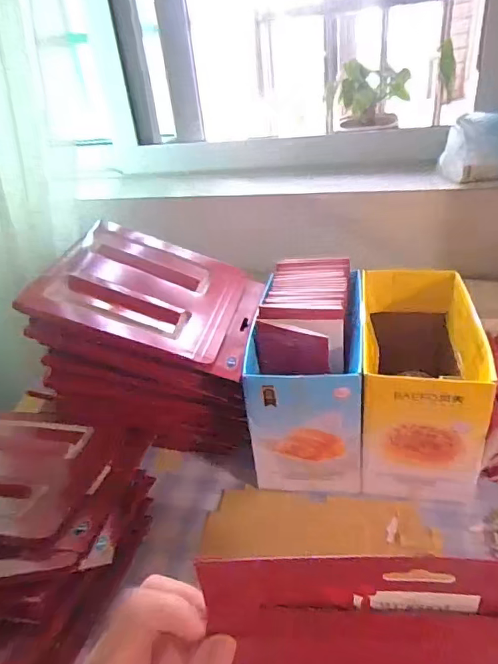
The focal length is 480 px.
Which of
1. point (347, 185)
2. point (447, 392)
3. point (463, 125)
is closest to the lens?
point (447, 392)

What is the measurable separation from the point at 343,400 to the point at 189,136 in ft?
2.218

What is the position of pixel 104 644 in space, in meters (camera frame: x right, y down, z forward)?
(-0.066, 0.144, 0.222)

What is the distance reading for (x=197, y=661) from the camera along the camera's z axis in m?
0.218

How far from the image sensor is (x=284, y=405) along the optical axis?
458mm

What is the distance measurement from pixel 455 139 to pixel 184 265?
40.2 cm

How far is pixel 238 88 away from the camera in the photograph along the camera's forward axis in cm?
102.2

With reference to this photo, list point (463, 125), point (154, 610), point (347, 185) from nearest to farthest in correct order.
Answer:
1. point (154, 610)
2. point (463, 125)
3. point (347, 185)

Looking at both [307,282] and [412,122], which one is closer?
[307,282]

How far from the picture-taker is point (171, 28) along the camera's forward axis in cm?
82.8

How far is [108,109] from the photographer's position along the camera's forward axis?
0.801 meters

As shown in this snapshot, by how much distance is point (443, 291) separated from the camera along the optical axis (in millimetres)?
595

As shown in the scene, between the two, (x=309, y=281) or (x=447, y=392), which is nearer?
(x=447, y=392)

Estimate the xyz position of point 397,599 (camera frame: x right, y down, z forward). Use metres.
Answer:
(0.068, 0.123, 0.222)

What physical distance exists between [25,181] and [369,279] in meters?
0.487

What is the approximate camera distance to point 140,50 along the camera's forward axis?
81.3cm

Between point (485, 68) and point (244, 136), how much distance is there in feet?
1.702

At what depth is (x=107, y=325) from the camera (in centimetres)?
47.8

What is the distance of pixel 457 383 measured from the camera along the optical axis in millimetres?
419

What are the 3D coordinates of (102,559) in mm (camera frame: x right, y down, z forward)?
(-128, 198, 421)

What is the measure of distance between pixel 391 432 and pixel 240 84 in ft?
2.779

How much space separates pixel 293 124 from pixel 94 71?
0.453 meters

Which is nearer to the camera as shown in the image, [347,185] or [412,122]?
[347,185]
